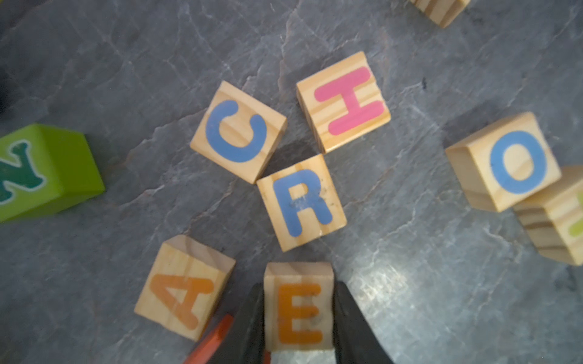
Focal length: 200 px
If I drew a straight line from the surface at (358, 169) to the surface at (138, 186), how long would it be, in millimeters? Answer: roughly 105 mm
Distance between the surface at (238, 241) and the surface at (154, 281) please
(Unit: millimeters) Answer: Straight line: 36 mm.
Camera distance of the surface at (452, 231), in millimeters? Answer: I'd say 97 mm.
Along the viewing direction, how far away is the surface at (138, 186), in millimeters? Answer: 97 mm.
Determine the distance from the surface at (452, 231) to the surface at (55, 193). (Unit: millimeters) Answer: My estimate is 170 mm.
